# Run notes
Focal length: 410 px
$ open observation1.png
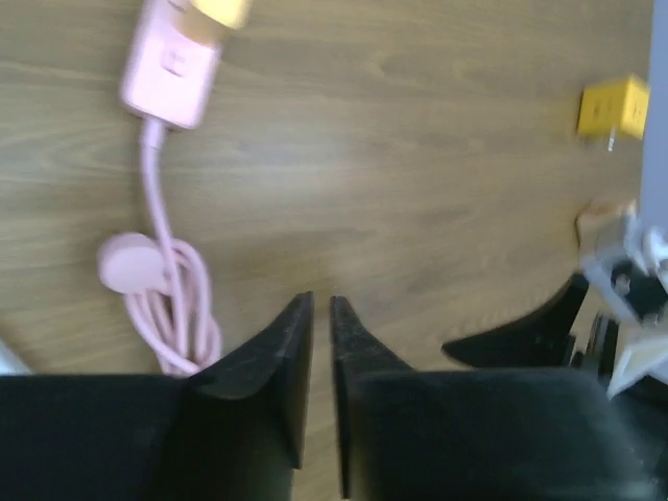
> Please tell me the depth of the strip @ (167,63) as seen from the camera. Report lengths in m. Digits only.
0.248
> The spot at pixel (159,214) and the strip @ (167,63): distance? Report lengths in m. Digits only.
0.093
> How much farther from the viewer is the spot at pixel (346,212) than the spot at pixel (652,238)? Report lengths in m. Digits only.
0.197
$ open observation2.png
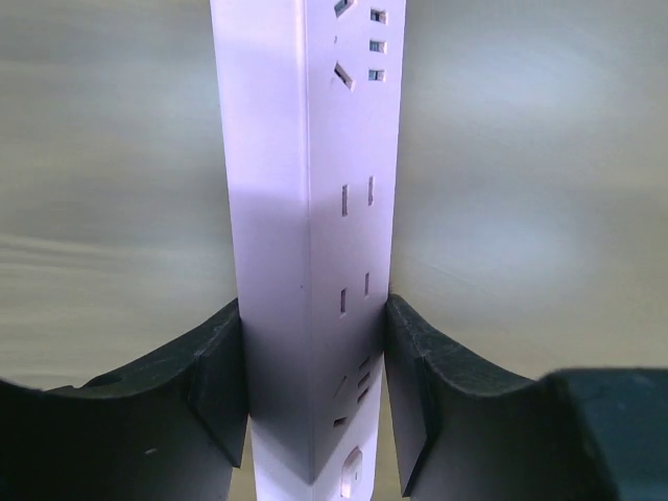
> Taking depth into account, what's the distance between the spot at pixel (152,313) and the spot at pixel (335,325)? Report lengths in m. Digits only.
0.081
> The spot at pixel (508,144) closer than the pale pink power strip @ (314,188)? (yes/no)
No.
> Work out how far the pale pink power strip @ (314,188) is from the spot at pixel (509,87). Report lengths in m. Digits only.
0.075
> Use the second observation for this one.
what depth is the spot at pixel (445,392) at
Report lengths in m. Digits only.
0.064
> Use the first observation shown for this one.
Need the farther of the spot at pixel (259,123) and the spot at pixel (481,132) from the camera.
spot at pixel (481,132)
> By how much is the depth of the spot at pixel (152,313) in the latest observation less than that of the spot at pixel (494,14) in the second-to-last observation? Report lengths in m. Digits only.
0.287
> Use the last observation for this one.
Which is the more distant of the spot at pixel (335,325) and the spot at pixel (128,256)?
spot at pixel (128,256)
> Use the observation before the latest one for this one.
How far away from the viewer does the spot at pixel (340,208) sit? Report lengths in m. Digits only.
0.362
